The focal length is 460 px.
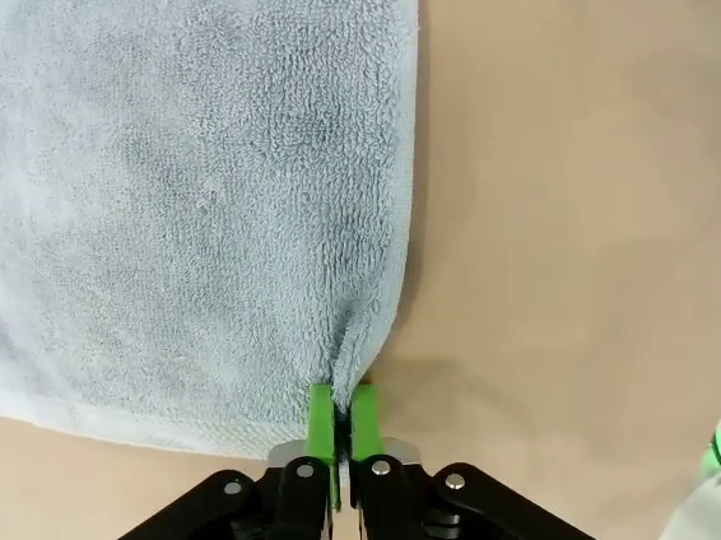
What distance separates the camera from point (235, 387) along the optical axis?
155 mm

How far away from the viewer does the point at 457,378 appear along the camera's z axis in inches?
5.90

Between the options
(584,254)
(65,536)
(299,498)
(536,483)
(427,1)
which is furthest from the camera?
(65,536)

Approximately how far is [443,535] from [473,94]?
116 millimetres

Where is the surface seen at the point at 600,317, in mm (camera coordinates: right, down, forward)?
(81, 15, 141)

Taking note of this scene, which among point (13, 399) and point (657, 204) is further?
point (13, 399)

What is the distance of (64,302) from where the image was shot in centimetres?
14.8

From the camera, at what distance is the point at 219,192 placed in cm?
13.4

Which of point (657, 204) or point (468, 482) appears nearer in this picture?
point (468, 482)

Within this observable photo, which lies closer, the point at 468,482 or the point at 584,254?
the point at 468,482

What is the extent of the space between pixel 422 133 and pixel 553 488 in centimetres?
14.8

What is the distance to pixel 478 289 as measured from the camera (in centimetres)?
14.0

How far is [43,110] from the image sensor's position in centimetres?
12.6

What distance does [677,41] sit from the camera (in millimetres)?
111

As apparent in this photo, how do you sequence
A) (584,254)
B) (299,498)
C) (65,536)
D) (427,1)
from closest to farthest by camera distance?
(299,498) < (427,1) < (584,254) < (65,536)

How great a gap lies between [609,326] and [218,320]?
0.132 m

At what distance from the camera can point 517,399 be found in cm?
15.2

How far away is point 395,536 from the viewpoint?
79mm

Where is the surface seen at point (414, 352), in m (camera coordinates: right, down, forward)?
(0.018, 0.026, 0.148)

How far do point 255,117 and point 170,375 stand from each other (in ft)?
0.312

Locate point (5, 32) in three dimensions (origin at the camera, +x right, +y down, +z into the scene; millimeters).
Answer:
(-127, -89, 116)

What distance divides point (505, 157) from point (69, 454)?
218mm

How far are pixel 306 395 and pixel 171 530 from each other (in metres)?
0.079
